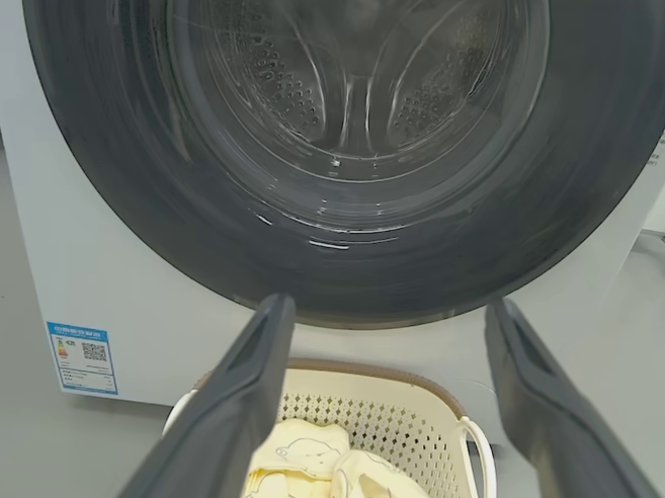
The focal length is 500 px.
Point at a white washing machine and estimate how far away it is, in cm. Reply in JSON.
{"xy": [340, 80], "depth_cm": 45.0}
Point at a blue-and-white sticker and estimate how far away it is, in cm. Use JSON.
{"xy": [79, 343], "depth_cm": 52.9}
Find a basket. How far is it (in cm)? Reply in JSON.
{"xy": [403, 419], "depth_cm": 56.2}
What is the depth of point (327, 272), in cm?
45.5
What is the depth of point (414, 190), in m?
0.468
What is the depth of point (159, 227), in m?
0.428
